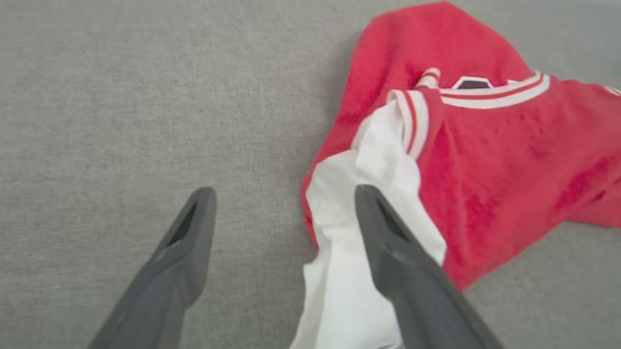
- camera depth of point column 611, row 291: 24.1 cm
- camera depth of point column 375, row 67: 23.7 cm
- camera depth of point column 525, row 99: 25.2 cm
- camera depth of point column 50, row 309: 16.4 cm
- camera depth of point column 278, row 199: 21.2 cm
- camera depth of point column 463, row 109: 23.9 cm
